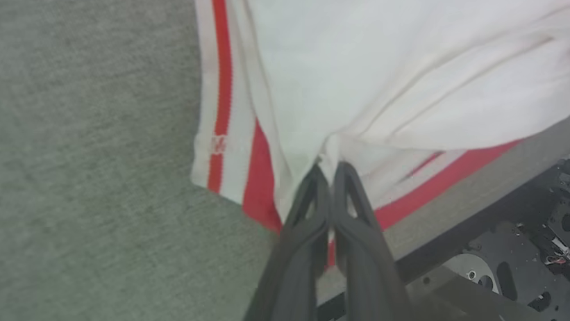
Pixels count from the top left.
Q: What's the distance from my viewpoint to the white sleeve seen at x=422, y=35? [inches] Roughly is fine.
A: approx. 5 inches
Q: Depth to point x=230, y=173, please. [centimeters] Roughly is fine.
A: approx. 12 centimeters
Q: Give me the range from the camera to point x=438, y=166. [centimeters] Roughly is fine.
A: approx. 15 centimeters
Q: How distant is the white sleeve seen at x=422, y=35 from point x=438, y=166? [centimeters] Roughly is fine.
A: approx. 6 centimeters
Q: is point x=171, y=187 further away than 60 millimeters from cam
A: yes
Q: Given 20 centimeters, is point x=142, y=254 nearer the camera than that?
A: yes
